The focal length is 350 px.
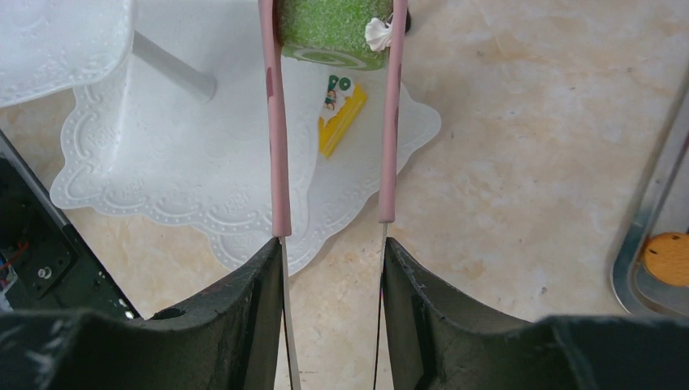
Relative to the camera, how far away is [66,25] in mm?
111

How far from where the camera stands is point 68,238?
0.42m

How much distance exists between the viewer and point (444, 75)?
1.117 feet

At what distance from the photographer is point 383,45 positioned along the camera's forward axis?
0.16 meters

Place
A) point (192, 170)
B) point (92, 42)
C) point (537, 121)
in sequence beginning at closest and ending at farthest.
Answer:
point (92, 42)
point (192, 170)
point (537, 121)

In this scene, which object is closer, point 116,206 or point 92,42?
point 92,42

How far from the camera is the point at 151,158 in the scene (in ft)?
0.79

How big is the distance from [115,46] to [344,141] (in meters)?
0.26

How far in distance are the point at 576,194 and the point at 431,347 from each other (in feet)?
0.95

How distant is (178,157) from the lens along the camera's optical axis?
0.788 ft

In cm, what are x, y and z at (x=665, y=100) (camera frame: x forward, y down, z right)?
(29.3, -8.2, 27.0)

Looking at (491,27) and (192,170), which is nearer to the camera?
(192,170)

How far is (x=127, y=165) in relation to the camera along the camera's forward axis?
0.24 meters

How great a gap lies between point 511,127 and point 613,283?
15.2 cm

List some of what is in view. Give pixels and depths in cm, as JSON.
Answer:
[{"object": "white tiered stand", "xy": [162, 171], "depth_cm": 23.9}, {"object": "green pastry", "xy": [333, 28], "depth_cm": 15.9}]

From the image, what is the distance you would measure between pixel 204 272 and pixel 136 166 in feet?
0.54

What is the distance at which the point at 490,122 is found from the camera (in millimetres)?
324

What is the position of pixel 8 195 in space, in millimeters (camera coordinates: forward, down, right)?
(436, -2, -422)
